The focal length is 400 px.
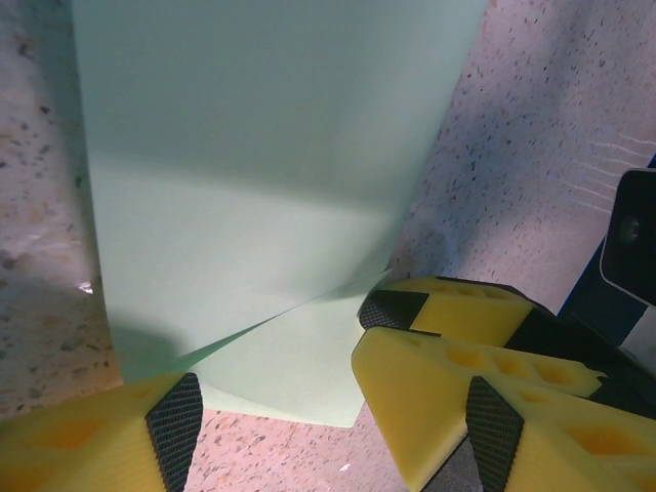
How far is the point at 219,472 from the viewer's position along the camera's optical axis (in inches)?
5.41

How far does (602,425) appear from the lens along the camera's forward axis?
6.8 cm

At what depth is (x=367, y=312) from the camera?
0.497 feet

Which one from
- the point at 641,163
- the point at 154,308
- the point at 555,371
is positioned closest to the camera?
the point at 154,308

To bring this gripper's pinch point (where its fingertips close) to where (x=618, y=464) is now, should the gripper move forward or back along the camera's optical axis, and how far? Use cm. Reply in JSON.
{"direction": "back", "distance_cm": 3.7}

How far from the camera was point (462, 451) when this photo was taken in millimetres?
95

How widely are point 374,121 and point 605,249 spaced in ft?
0.354

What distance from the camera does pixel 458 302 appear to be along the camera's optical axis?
150 millimetres

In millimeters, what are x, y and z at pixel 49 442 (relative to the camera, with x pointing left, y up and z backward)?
(45, -32, -63)

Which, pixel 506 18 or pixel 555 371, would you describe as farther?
pixel 506 18

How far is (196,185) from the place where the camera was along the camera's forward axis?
78 millimetres

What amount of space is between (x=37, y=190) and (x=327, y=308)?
0.090 meters

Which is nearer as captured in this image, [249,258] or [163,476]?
[163,476]

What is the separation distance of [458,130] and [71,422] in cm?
13.7

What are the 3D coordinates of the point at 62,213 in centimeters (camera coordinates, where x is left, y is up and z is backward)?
(4.4, 0.5, -6.6)

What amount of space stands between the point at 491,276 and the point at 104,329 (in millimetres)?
228

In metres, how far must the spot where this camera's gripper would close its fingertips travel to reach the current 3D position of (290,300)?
0.033

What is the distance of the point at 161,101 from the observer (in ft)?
0.220

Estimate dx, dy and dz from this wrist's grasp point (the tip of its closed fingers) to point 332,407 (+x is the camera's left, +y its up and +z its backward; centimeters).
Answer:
(-0.1, -3.7, -8.3)

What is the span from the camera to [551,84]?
0.179 metres

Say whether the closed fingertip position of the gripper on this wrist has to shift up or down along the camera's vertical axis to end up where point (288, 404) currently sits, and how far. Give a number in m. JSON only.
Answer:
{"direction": "down", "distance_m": 0.024}

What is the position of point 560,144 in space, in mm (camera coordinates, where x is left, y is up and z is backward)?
(-133, 58, -227)

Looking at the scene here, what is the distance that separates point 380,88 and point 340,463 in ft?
0.659

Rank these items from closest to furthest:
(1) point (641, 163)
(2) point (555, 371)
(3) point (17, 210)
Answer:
(3) point (17, 210) → (2) point (555, 371) → (1) point (641, 163)

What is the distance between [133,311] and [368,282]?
8.4 centimetres

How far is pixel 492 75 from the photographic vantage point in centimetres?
14.0

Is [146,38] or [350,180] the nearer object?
[146,38]
